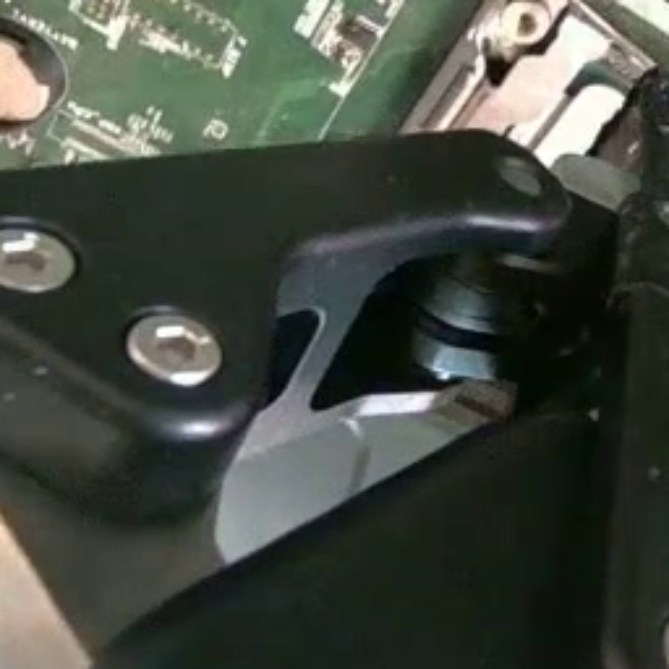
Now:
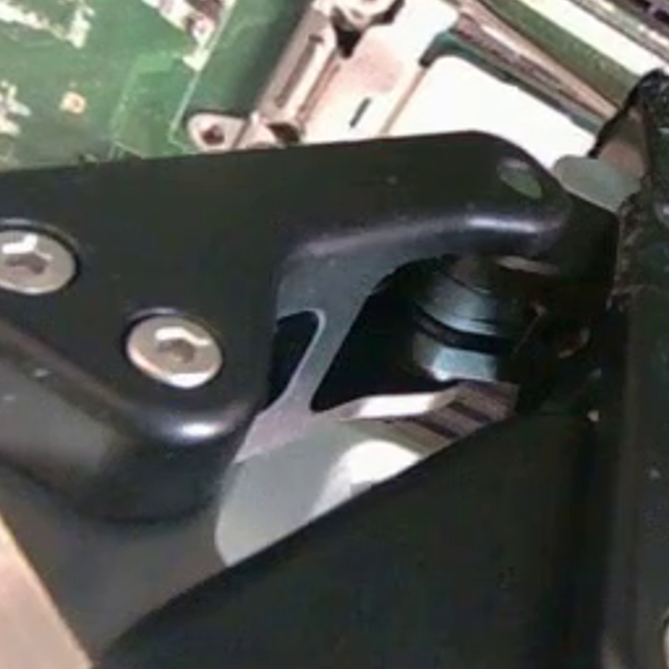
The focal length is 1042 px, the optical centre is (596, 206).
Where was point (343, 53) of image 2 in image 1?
[492, 82]
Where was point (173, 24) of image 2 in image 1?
[323, 54]
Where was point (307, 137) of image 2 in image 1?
hidden
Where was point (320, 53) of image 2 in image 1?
[470, 82]
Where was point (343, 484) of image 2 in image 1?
hidden
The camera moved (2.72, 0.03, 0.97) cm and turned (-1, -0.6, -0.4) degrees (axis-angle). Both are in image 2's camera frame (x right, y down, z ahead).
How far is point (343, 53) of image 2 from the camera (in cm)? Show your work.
Match in image 1: (492, 82)
Lens distortion: small
Without the rotation = (492, 82) rotated by (1, 0.6, 0.4) degrees = (504, 63)
Parallax in x = 504 − 343 = 161 px
Pixels from centre = 504 − 596 = -92 px
Depth = (focal length × move right − pixels from centre × move ahead) ÷ parallax = (1042 × 2.72 − (-92) × 0.97) ÷ 161 = (2834.24 − (-89.24)) ÷ 161 = 2923.48 ÷ 161 = 18.2 cm
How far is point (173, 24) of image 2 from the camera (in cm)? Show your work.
Match in image 1: (323, 54)
Lens distortion: small
Without the rotation = (323, 54) rotated by (1, 0.6, 0.4) degrees = (335, 34)
Parallax in x = 335 − 173 = 162 px
Pixels from centre = 335 − 596 = -261 px
Depth = (focal length × move right − pixels from centre × move ahead) ÷ parallax = (1042 × 2.72 − (-261) × 0.97) ÷ 162 = (2834.24 − (-253.17)) ÷ 162 = 3087.41 ÷ 162 = 19.1 cm
